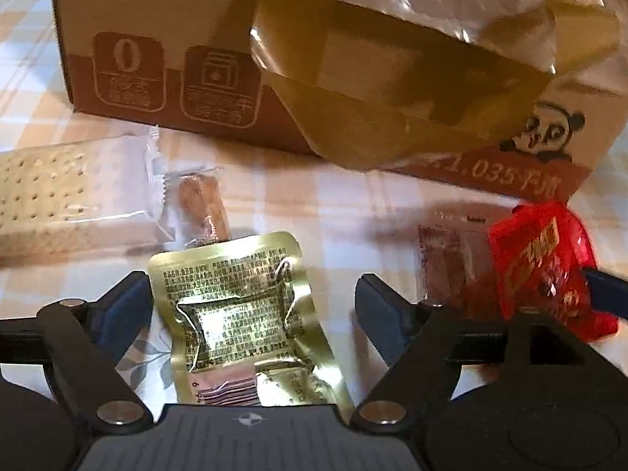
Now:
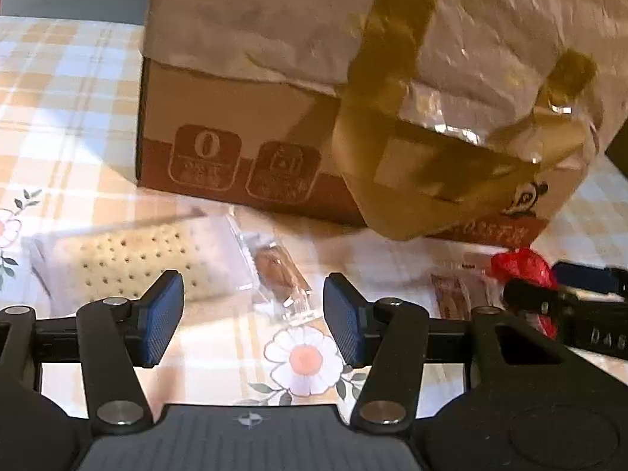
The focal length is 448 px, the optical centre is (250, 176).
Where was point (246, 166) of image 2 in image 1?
[174, 79]
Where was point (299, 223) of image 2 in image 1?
[252, 153]
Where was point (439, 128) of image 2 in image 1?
[404, 15]
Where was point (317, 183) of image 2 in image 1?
[262, 100]
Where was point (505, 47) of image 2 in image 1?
out of view
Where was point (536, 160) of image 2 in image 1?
[554, 68]
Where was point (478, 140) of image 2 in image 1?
[467, 36]
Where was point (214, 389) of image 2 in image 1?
hidden
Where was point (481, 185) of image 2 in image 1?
[483, 104]
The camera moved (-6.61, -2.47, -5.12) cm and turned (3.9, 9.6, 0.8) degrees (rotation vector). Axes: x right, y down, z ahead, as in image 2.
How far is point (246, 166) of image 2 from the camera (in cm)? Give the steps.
In image 1: (174, 79)
Lens distortion: small
With the camera's turn undone = (174, 79) rotated by (-3.9, -9.6, -0.8) degrees = (94, 109)
Shift in x = 94 − 246 = -152 px
Pixels from centre = 94 − 250 = -156 px
Depth = (focal length × move right − pixels from centre × move ahead) / shift = (448 × (-6.61) − (-156) × (-5.12)) / (-152) = (-2961.28 − 798.72) / (-152) = -3760 / (-152) = 24.7 cm
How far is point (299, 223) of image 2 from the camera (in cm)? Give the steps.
In image 1: (252, 153)
Lens distortion: small
With the camera's turn undone = (252, 153) rotated by (-3.9, -9.6, -0.8) degrees = (176, 184)
Shift in x = 176 − 299 = -123 px
Pixels from centre = 176 − 250 = -74 px
Depth = (focal length × move right − pixels from centre × move ahead) / shift = (448 × (-6.61) − (-74) × (-5.12)) / (-123) = (-2961.28 − 378.88) / (-123) = -3340.16 / (-123) = 27.2 cm
